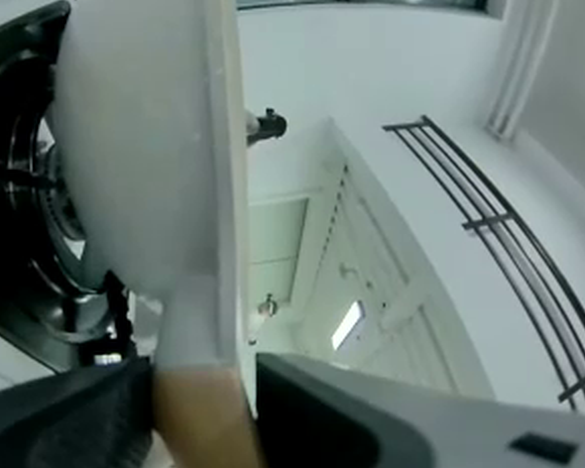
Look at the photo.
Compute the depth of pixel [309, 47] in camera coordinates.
2.65 meters
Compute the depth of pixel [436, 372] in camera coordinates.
2.50 meters
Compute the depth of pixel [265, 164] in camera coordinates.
3.51 meters
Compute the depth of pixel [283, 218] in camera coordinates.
4.51 meters
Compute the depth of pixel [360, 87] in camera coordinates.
3.10 meters
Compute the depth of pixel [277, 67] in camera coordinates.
2.70 meters
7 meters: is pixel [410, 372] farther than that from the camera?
no
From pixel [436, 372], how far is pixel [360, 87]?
2.78 meters
